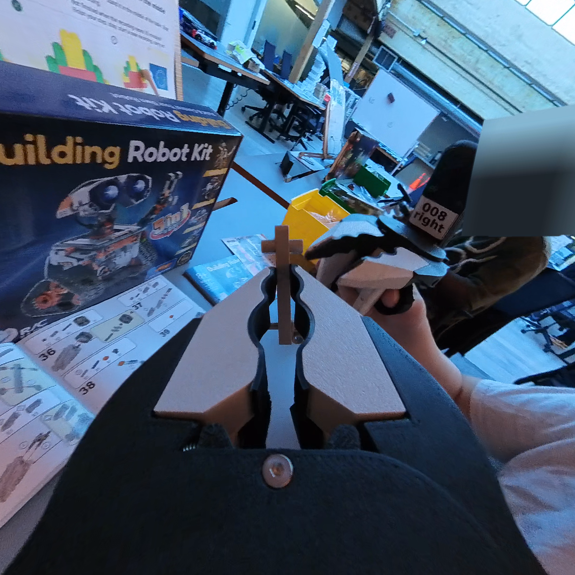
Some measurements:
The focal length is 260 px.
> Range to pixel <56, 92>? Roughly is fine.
Around 17 cm.
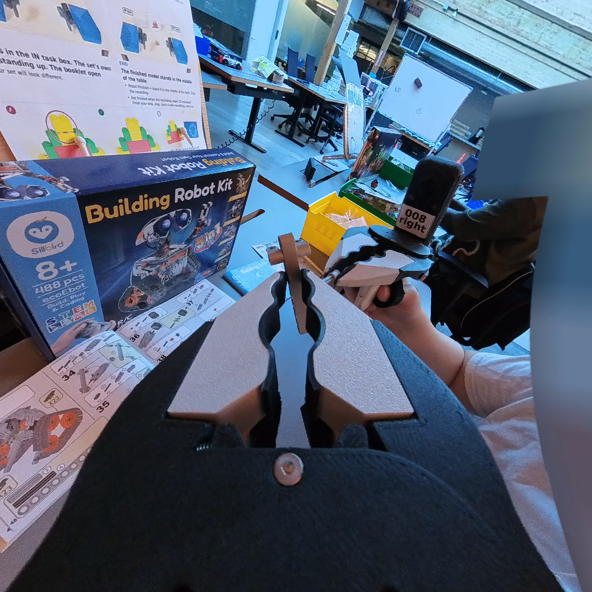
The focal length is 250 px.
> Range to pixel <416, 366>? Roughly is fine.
Around 8 cm.
